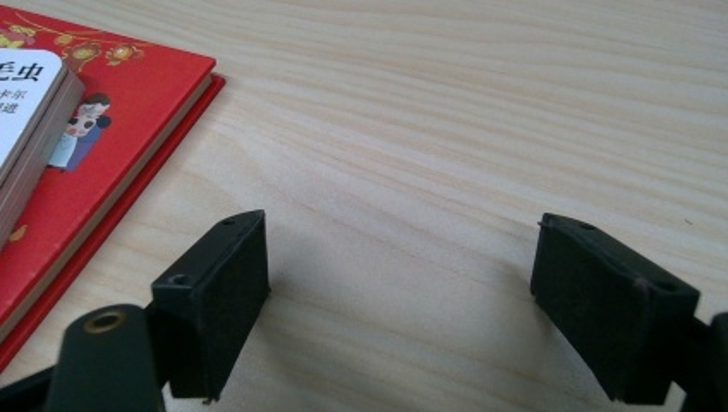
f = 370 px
(1) Range to the spot at column 692, row 121 (millimetres)? Leave out the unit.
Solution: 134
(2) Where along the depth axis is the spot at column 131, row 175, counting from the camera (millimetres)? Leave out the unit.
Solution: 114
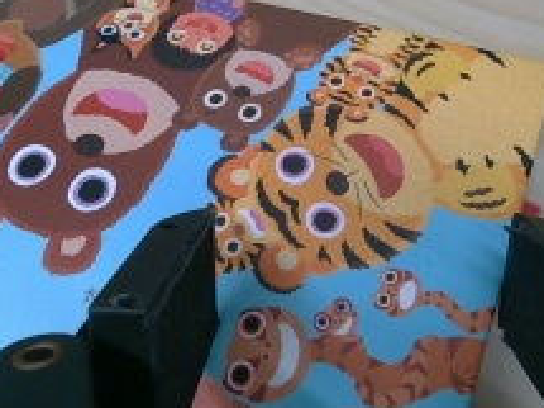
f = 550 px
(3) Range to the spot at column 309, row 79 (millimetres)? Leave out the unit.
Solution: 125
(4) Where along the depth axis is the spot at column 317, row 371, counting from the camera (millimetres)? Leave out the unit.
Solution: 89
